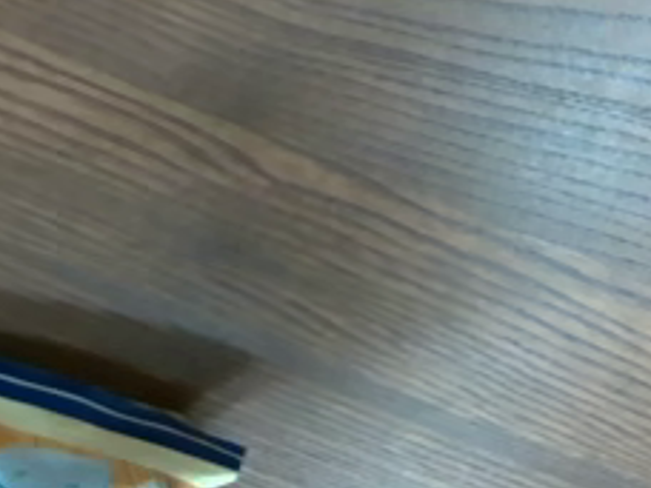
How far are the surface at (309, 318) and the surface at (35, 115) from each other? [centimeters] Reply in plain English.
The surface at (35, 115) lies at a distance from the surface at (309, 318) of about 12.3 cm.
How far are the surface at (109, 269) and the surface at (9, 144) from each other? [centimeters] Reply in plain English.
The surface at (9, 144) lies at a distance from the surface at (109, 269) of about 5.8 cm.
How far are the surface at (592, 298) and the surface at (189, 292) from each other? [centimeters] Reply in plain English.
The surface at (189, 292) lies at a distance from the surface at (592, 298) of about 15.0 cm.
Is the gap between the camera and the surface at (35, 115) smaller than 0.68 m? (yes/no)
yes
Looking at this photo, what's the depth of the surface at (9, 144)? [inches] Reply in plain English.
The surface at (9, 144) appears at a camera distance of 13.8 in.
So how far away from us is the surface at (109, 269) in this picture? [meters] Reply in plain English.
The camera is separated from the surface at (109, 269) by 0.354 m.
